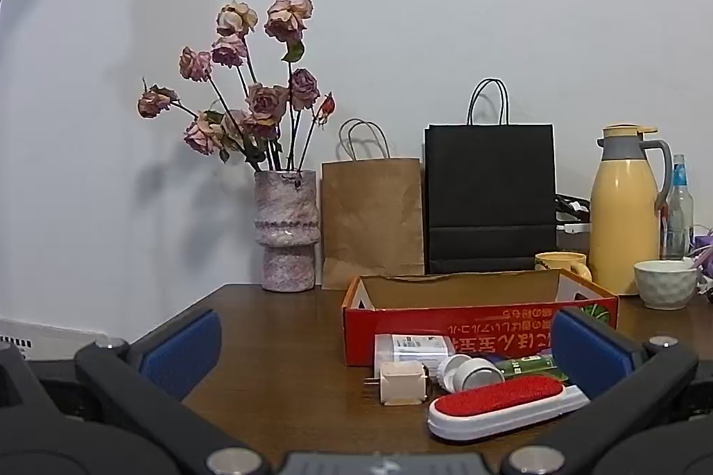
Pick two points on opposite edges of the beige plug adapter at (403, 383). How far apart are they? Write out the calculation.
Physical span ≈ 4.3 cm
Edges: (380, 383), (426, 383)
Span in the image = 426 - 380 = 46 px
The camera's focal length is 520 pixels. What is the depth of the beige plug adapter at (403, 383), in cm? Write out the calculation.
Distance from the camera = focal length * physical span / span in the image = 520 * 4.3 / 46 = 48.6 cm
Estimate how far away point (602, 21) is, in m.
1.095
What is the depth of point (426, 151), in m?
1.007
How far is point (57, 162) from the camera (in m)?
1.110
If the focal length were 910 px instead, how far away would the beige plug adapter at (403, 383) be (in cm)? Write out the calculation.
Distance from the camera = focal length * physical span / span in the image = 910 * 4.3 / 46 = 85.1 cm
